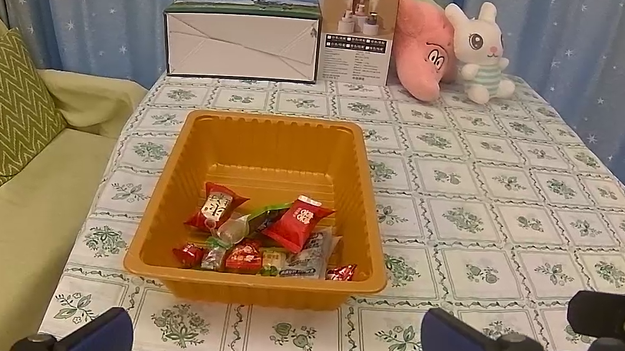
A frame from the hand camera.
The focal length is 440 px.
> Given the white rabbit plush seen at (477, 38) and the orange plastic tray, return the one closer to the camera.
orange plastic tray
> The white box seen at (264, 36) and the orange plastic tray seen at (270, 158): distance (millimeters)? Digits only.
290
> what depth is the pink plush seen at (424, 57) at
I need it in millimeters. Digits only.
749
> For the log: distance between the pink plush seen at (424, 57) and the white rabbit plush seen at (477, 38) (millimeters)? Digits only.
108
